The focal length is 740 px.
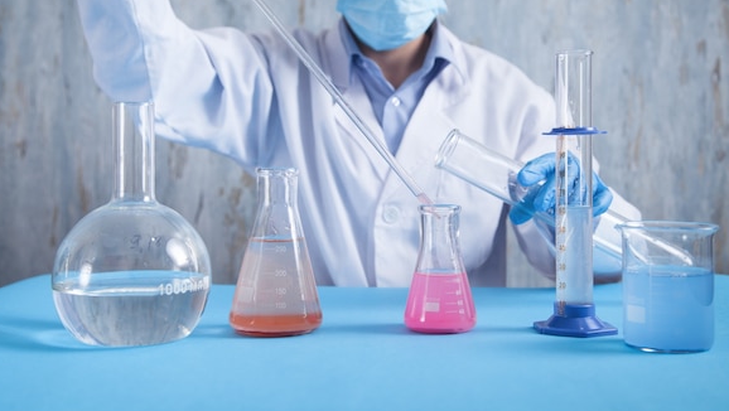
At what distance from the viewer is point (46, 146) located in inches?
87.5

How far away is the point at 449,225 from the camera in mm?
882

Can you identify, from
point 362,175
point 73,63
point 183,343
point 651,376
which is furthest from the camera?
point 73,63

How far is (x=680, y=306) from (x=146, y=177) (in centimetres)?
60

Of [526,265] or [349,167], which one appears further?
[526,265]

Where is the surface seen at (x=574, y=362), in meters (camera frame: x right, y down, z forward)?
(0.21, 0.16, 0.74)

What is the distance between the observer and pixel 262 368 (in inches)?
28.0

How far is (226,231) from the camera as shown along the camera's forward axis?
2.28m

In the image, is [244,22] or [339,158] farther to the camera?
[244,22]

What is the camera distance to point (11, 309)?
1.03m

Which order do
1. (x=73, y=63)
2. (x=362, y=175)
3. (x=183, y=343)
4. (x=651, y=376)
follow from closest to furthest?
1. (x=651, y=376)
2. (x=183, y=343)
3. (x=362, y=175)
4. (x=73, y=63)

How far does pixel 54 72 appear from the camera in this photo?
220cm

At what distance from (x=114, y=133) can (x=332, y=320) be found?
14.0 inches

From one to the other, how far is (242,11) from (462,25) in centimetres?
66

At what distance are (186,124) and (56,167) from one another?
975 millimetres

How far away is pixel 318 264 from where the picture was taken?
165 centimetres

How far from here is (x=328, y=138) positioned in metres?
1.60

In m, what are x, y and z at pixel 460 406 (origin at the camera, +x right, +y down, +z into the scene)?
(0.08, 0.16, 0.60)

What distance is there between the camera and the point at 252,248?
0.87 metres

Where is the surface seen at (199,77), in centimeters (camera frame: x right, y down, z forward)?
(-31, -24, 142)

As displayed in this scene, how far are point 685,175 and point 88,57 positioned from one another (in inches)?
72.0

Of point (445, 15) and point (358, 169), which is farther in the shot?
point (445, 15)

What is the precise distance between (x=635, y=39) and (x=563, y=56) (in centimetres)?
152
